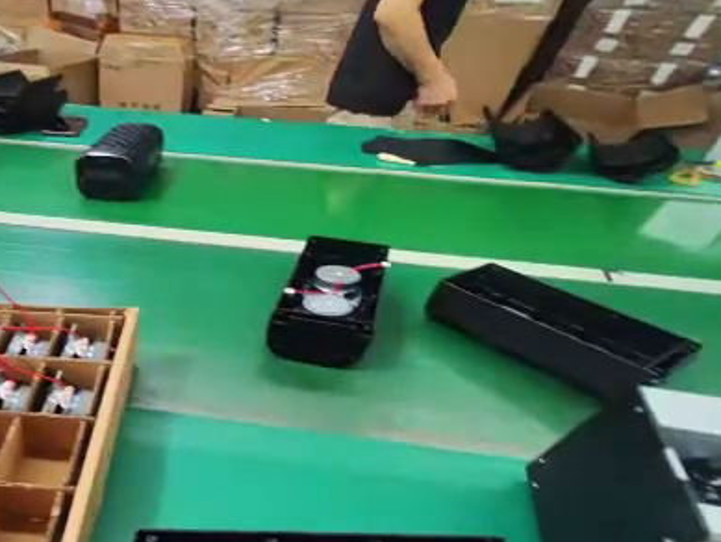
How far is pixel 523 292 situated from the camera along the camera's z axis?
74.1 centimetres

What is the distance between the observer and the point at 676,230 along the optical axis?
1.643 m

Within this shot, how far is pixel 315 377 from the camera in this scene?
593 mm

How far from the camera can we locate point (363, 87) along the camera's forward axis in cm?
185.1

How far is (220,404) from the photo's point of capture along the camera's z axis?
19.82 inches

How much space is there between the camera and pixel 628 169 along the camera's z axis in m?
1.409

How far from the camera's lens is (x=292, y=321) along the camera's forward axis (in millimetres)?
561

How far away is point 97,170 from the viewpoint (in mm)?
851

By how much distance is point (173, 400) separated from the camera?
19.28 inches

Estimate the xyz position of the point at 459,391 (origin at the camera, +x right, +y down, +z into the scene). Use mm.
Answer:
(96, 161, 628)
